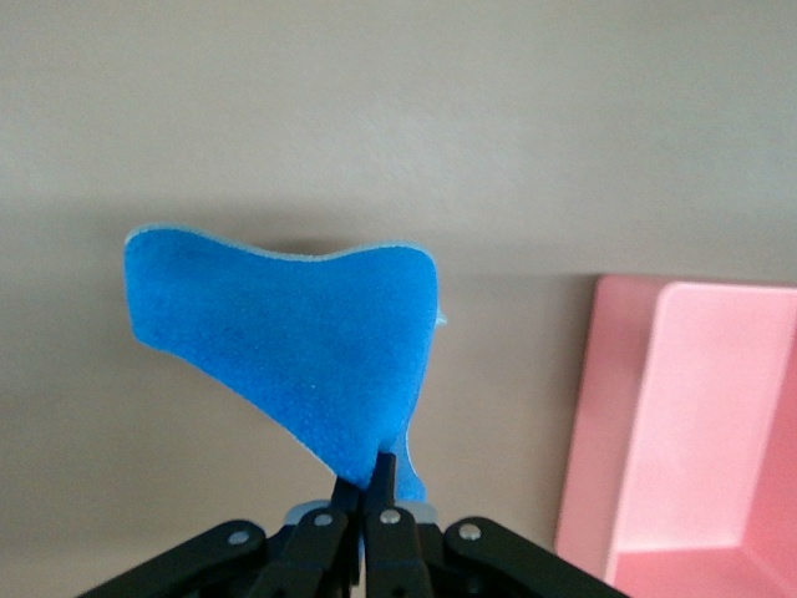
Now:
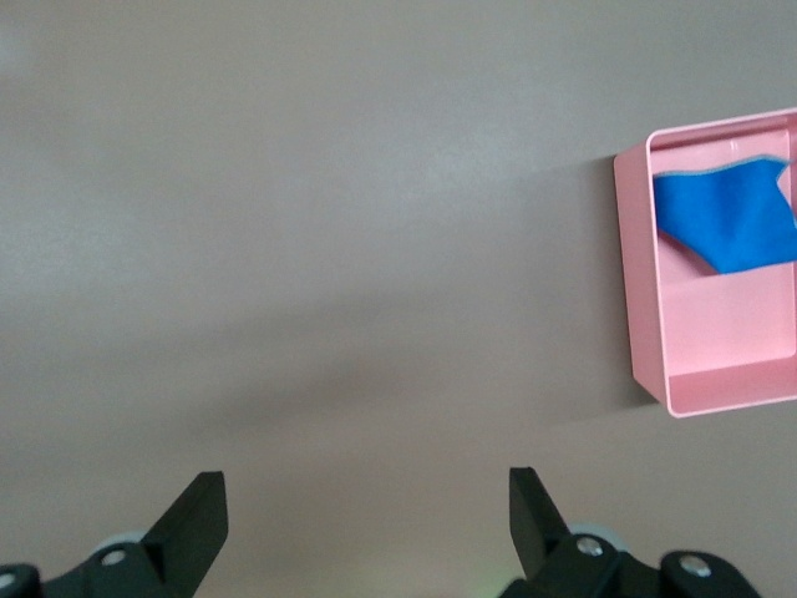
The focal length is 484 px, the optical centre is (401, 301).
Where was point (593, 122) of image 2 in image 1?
[586, 224]
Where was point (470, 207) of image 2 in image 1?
hidden
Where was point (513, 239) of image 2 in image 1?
[446, 359]
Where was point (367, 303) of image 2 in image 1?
[218, 411]
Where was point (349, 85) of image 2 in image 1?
[247, 81]
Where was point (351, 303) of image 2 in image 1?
[193, 407]
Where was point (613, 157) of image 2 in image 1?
[599, 275]
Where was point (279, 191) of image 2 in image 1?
[102, 220]
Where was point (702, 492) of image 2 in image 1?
out of view
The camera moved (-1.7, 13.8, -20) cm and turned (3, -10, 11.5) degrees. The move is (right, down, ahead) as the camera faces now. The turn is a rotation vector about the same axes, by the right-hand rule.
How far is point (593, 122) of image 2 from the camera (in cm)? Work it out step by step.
Match in image 1: (586, 224)
Lens distortion: small
Without the rotation = (586, 224) rotated by (-3, 10, -11.5) degrees = (669, 198)
Parallax in x = 669 − 593 = 76 px
Pixels from centre = 669 − 401 = 268 px
Depth = (focal length × move right − pixels from centre × move ahead) / parallax = (484 × (-1.7) − 268 × (-20)) / 76 = (-822.8 − (-5360)) / 76 = 4537.2 / 76 = 59.7 cm
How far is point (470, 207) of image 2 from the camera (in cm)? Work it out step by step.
Match in image 1: hidden, so can't triangulate
Depth ≈ 61.5 cm
